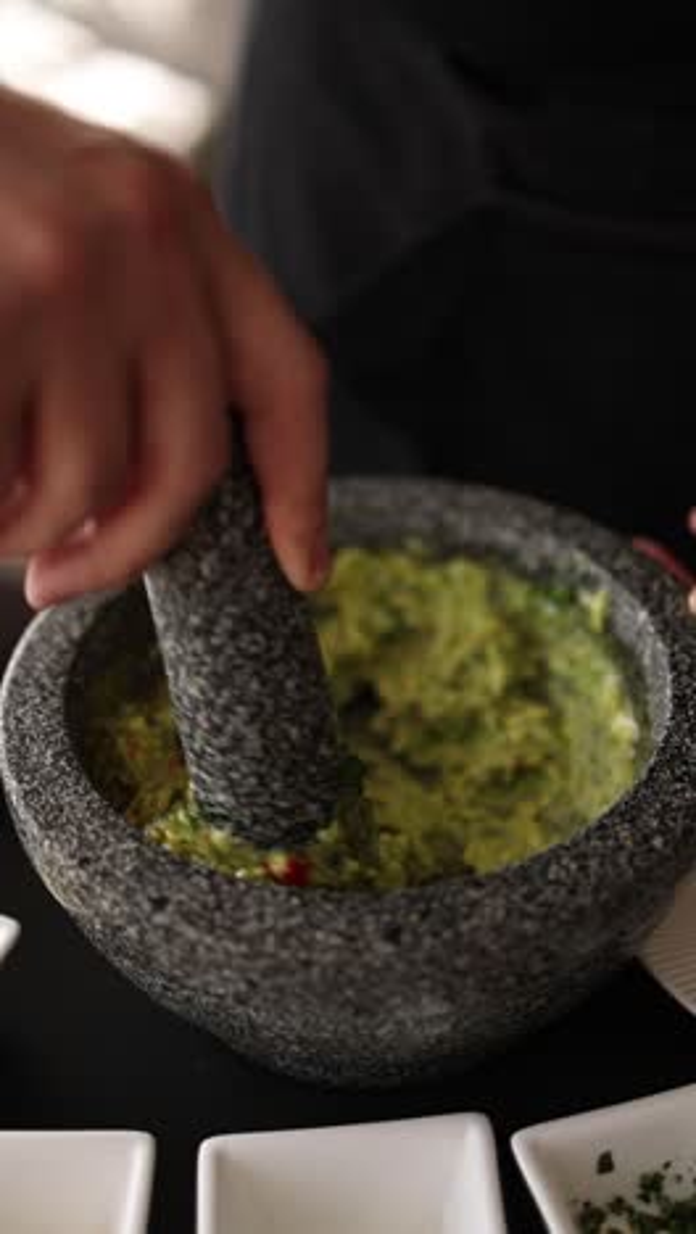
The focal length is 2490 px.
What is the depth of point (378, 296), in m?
0.891
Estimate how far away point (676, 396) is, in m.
0.876
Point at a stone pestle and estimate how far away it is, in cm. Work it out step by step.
Location: (246, 673)
Endpoints: (235, 446), (278, 842)
Size in pixels = sqrt((278 - 235)**2 + (842 - 446)**2) = 398 px
Real size ~ 10.0 cm
Distance from the camera = focal length * real size / size in pixels = 2490 * 10.0 / 398 = 62.6 cm
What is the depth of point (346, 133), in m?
0.874
